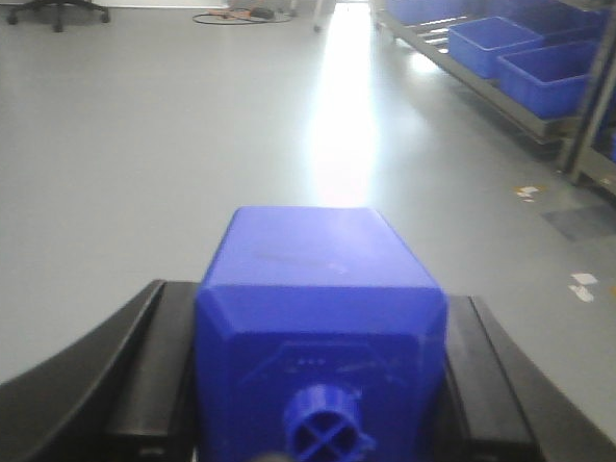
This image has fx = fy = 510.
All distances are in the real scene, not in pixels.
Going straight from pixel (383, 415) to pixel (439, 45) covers 2.93 m.
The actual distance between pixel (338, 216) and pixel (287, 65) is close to 3.12 m.
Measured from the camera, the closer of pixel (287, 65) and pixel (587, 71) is pixel (587, 71).
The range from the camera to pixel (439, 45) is 2.75 m.
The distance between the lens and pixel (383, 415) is 0.09 m.
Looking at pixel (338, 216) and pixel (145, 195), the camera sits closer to pixel (338, 216).
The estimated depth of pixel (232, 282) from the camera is 0.09 m.
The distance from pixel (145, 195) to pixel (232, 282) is 1.94 m.
